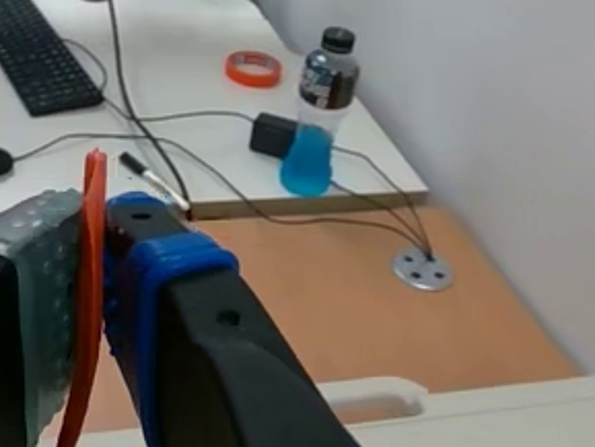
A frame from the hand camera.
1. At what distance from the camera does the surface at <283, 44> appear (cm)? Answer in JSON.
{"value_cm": 145.7}
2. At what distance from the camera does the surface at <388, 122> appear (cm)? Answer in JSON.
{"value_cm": 125.3}
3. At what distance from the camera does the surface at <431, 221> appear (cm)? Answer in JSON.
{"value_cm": 109.7}
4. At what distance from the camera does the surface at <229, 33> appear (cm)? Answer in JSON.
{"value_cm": 141.8}
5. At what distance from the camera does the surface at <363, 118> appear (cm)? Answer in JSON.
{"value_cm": 125.6}
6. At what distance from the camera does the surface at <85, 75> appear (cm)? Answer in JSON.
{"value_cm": 119.2}
